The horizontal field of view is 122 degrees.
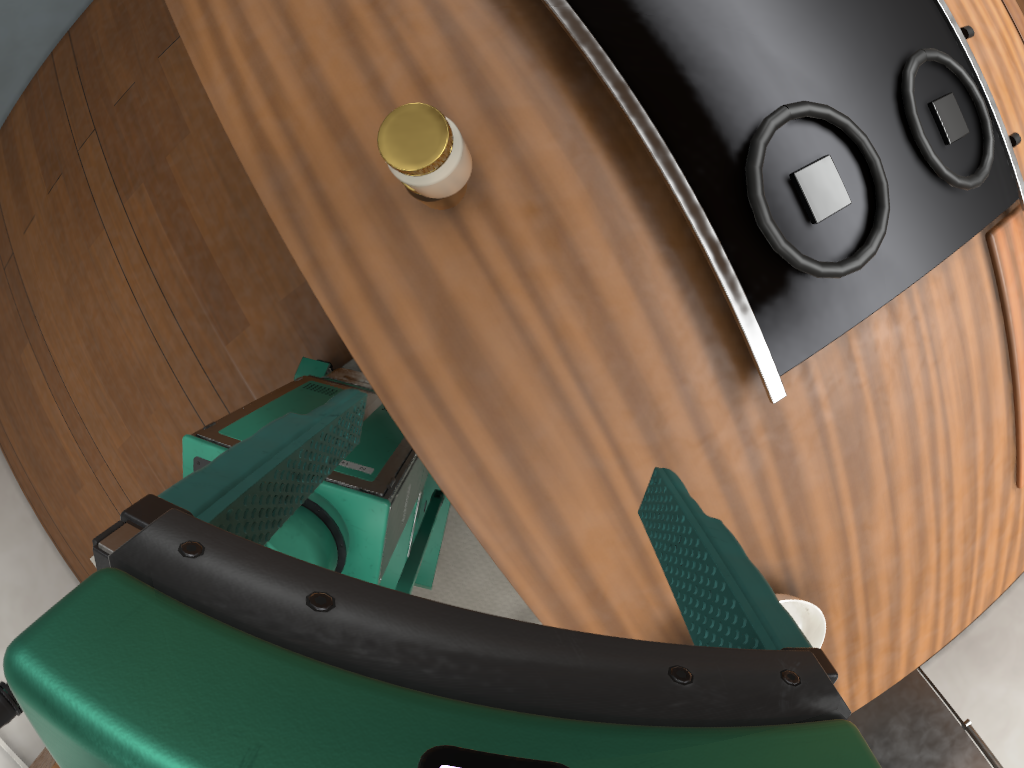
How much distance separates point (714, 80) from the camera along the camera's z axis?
15.69 inches

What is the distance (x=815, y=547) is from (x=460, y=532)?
4.028 ft

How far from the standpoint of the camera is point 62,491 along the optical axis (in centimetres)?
168.3

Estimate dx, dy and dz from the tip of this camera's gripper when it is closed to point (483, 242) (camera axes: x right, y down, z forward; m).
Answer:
(-0.027, -0.177, 0.274)

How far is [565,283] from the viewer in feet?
1.60

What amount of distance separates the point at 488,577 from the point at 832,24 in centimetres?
175.4

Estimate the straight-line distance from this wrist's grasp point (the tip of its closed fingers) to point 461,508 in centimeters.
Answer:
36.9

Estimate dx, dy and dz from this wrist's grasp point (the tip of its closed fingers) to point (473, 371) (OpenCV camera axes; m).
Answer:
(-0.039, -0.045, 0.307)

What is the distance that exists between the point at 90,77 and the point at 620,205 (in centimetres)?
238.0

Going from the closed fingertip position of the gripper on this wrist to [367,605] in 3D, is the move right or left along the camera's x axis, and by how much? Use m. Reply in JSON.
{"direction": "left", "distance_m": 0.020}

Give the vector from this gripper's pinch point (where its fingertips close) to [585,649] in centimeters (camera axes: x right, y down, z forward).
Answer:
(1.4, 1.1, -13.7)

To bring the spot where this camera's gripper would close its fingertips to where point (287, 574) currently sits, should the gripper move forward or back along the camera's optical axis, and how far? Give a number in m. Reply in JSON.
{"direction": "back", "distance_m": 0.139}

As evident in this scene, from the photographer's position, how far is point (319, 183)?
467mm

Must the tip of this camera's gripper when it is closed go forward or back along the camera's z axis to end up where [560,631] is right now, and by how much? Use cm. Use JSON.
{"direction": "back", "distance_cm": 13.4}

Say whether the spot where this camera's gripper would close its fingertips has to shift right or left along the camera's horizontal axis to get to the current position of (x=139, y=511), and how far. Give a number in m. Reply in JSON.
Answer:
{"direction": "left", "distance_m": 0.076}

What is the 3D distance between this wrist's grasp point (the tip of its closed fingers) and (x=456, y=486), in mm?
356

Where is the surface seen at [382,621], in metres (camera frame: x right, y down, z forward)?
(-0.019, 0.036, 0.064)

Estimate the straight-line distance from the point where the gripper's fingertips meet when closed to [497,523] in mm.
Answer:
375

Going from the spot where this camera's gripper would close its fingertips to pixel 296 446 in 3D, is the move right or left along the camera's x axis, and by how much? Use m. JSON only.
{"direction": "left", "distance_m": 0.063}

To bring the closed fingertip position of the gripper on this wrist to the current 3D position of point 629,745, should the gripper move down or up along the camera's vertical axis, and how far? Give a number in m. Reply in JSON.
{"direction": "down", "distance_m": 0.016}
